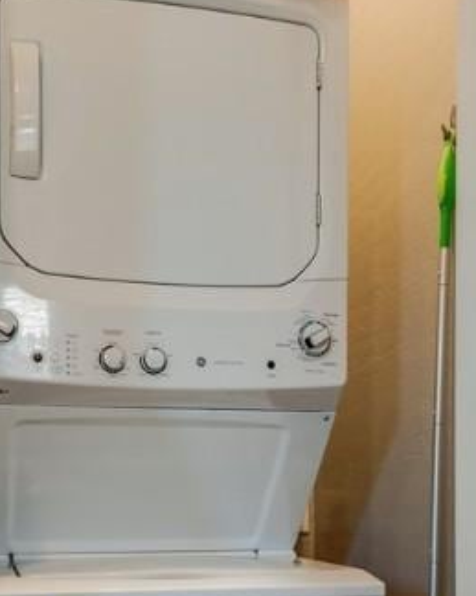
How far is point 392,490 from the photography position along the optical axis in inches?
78.1

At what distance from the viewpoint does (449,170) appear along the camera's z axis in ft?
5.39

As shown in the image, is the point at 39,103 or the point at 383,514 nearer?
the point at 39,103

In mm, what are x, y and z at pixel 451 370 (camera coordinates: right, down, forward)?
(448, 157, 1790)

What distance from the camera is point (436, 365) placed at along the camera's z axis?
1790 millimetres

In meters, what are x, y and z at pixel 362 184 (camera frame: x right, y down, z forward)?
(0.32, -0.28, 2.29)

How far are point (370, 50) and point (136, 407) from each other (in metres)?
1.23

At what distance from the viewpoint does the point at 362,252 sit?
2.25 m

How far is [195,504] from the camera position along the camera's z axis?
1656 mm

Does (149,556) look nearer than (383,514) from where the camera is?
Yes

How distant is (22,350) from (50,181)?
0.30 meters

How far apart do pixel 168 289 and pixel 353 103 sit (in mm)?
1038

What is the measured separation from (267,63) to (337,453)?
1.07m

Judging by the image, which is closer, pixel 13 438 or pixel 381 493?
pixel 13 438

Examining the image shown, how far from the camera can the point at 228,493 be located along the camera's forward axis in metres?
1.66

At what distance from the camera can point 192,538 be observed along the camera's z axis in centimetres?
168

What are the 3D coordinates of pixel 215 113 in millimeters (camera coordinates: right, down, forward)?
(-42, -331, 1651)

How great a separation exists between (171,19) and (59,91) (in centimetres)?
25

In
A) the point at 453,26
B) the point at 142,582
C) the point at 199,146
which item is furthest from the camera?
the point at 453,26

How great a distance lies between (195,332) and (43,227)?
32cm

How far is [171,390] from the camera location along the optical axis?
154 cm

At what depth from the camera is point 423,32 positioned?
2.06 metres

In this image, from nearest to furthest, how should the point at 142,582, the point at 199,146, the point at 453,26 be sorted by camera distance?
the point at 142,582, the point at 199,146, the point at 453,26
